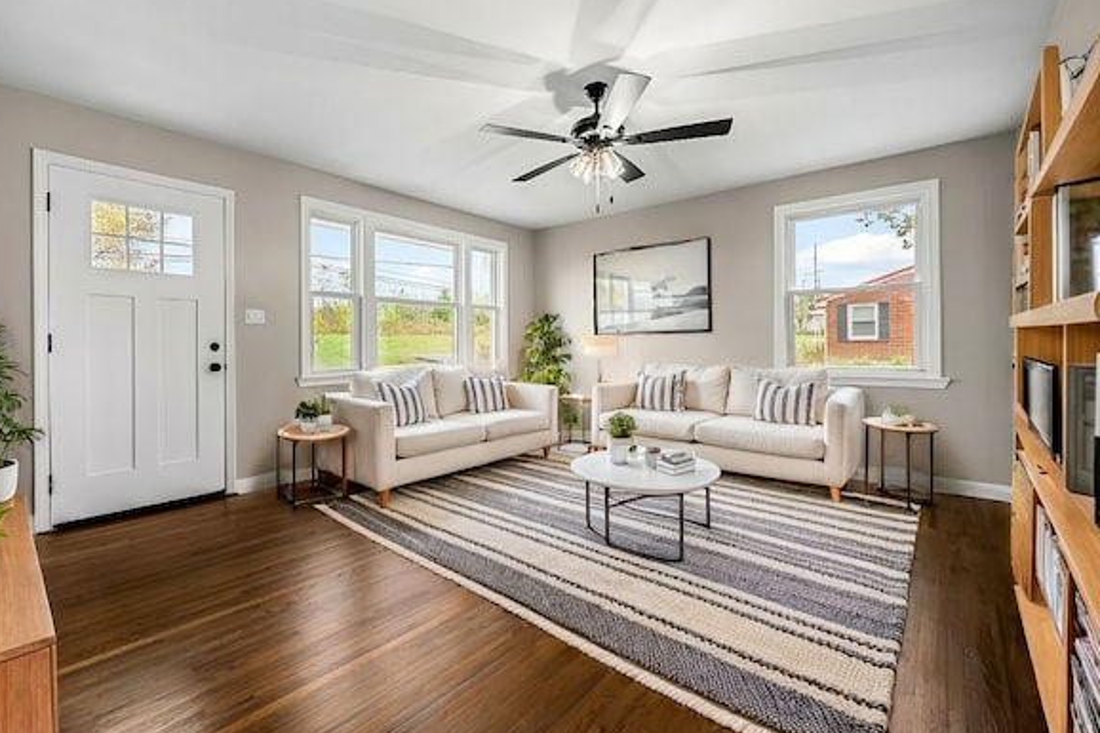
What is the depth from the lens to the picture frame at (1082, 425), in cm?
135.5
